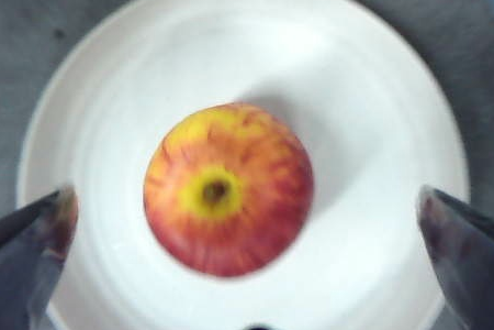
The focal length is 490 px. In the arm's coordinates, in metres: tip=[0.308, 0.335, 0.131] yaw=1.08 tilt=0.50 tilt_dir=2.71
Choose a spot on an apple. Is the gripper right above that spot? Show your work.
Apple: at (228, 187)
Where the gripper would land: (253, 193)
Gap right in the image ≈ -0.009 m
Gap up in the image ≈ 0.002 m
Image right, in the arm's axes = (cos(yaw), sin(yaw)) = (cos(1.08), sin(1.08)) = (0.471, 0.882)
Image up, in the arm's axes = (-sin(yaw), cos(yaw)) = (-0.882, 0.471)
Move = gap right × image right + gap up × image up = -0.009 × (0.471, 0.882) + 0.002 × (-0.882, 0.471) = (-0.006, -0.007) m
Goal = tip + move = (0.308, 0.335) + (-0.006, -0.007) = (0.302, 0.328) m
Distance to move = √((-0.006)² + (-0.007)²) = 0.009 m
Lined up (within 0.02 m)? 0.009 < 0.02, so yes
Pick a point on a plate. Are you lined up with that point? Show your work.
Plate: at (276, 42)
Where the gripper would land: (253, 193)
Gap right in the image ≈ 0.009 m
Gap up in the image ≈ 0.070 m
Image right, in the arm's axes = (cos(yaw), sin(yaw)) = (cos(1.08), sin(1.08)) = (0.471, 0.882)
Image up, in the arm's axes = (-sin(yaw), cos(yaw)) = (-0.882, 0.471)
Move = gap right × image right + gap up × image up = 0.009 × (0.471, 0.882) + 0.070 × (-0.882, 0.471) = (-0.058, 0.041) m
Goal = tip + move = (0.308, 0.335) + (-0.058, 0.041) = (0.250, 0.376) m
Distance to move = √((-0.058)² + 0.041²) = 0.071 m
Lined up (within 0.02 m)? 0.071 ≥ 0.02, so no
